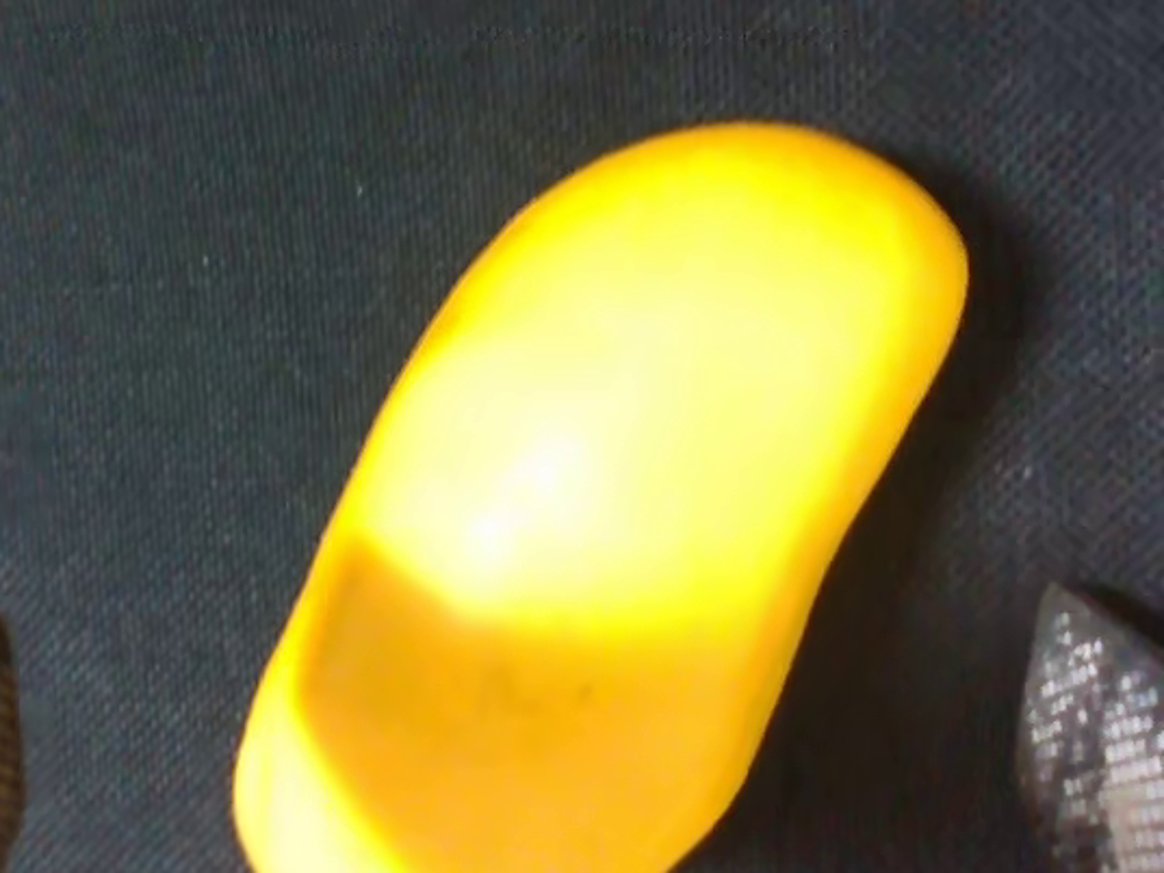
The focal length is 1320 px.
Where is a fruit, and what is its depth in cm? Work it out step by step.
Pixel: (612, 507)
Edges: (376, 424), (805, 628)
Apparent size = sqrt((805 - 376)**2 + (628 - 424)**2) = 475 px
Actual size ~ 5.6 cm
Distance = focal length * actual size / apparent size = 1320 * 5.6 / 475 = 15.6 cm
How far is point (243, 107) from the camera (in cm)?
20.6
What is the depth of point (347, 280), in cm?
20.4
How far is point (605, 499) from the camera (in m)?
0.144
